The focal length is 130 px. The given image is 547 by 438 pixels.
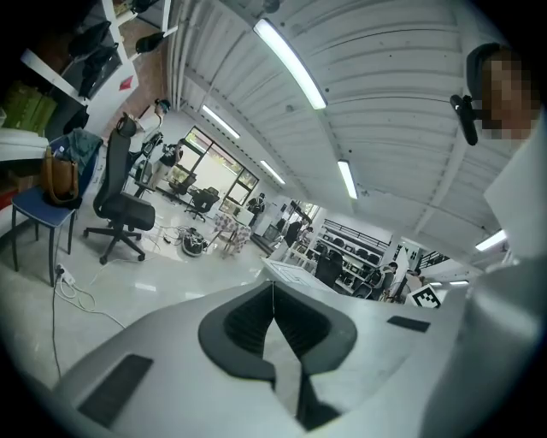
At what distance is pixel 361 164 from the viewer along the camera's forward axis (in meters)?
2.256

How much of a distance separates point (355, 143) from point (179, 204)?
490.9 centimetres

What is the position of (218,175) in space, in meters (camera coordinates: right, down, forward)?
(-2.135, -1.694, 4.750)

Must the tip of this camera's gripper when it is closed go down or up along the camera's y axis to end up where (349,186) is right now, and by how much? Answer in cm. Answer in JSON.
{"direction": "up", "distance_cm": 75.5}

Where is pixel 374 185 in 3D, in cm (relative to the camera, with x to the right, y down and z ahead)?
(236.2, -77.7, 249.8)

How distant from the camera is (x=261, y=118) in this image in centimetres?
260.5

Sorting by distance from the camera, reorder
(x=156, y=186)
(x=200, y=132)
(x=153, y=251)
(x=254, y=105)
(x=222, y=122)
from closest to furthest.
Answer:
(x=153, y=251)
(x=254, y=105)
(x=222, y=122)
(x=156, y=186)
(x=200, y=132)

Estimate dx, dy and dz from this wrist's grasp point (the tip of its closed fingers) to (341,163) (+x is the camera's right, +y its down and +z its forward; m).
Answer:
(1.240, -1.052, 1.981)

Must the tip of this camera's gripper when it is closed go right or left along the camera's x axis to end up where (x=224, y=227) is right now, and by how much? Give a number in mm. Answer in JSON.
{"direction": "left", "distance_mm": 880}

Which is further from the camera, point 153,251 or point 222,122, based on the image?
point 222,122

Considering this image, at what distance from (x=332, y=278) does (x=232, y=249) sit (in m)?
2.080

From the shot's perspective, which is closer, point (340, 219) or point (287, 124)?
point (287, 124)

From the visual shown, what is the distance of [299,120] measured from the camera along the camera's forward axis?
2143 mm

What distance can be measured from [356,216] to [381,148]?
9.194 feet

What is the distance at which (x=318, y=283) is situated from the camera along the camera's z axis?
2.950 feet

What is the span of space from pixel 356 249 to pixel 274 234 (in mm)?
3373

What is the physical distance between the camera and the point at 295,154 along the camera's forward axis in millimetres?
3321

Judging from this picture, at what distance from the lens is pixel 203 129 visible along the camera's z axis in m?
3.883

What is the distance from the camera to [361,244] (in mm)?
3264

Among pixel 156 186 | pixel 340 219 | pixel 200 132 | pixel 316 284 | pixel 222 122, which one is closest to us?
pixel 316 284

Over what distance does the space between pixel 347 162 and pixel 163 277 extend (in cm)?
304.9

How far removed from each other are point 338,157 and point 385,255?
290.1cm

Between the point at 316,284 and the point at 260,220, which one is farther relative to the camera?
the point at 260,220

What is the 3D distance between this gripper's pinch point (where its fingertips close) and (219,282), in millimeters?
1788

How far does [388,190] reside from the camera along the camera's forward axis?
91.69 inches

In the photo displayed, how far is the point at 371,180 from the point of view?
8.092ft

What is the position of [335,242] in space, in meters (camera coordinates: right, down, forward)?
(1.926, 0.731, 3.715)
